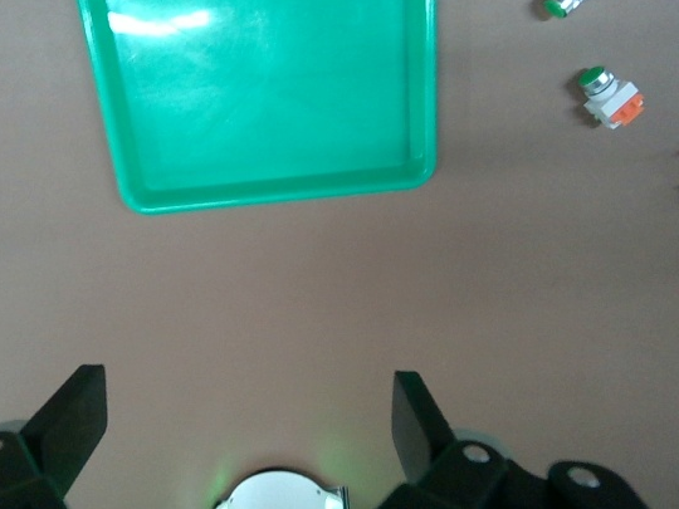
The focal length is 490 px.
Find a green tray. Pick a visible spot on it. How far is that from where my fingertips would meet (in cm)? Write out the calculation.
Where the fingertips would meet: pixel (250, 398), depth ≈ 16.4 cm
Green tray: pixel (265, 83), depth ≈ 50.4 cm
Ahead = object depth − fingertip depth = 50.4 − 16.4 = 34.0 cm
Right of the fingertips ≈ -0.5 cm
Down from the fingertips ≈ -19.7 cm
Distance = √(ahead² + right² + down²) = √(34.0² + (-0.5)² + (-19.7)²) = 39.3 cm
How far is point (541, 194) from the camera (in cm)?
54.9
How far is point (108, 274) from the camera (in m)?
0.578
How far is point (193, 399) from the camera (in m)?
0.641
